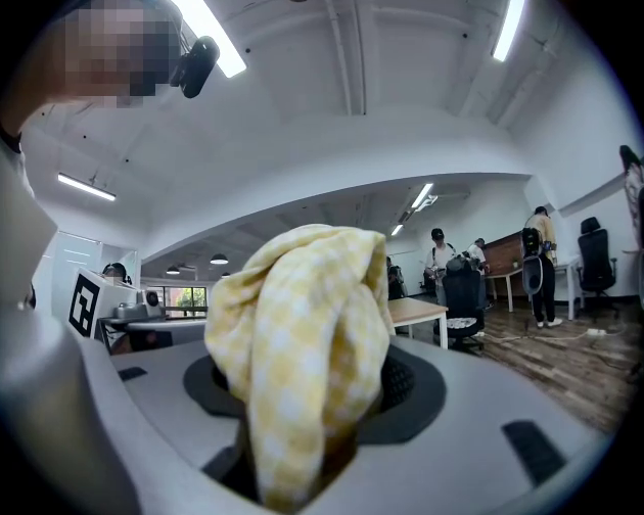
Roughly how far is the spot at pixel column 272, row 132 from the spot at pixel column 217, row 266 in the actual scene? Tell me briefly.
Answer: 24.0 feet or so.
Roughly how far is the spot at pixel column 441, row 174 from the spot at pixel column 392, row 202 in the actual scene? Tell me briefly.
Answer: 10.1 feet or so.
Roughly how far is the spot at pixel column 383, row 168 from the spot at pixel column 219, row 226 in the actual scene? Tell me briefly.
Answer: 7.1 feet or so.
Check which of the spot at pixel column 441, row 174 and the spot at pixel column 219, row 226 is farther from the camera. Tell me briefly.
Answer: The spot at pixel column 219, row 226.
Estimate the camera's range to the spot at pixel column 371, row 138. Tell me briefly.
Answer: About 5.0 feet from the camera.
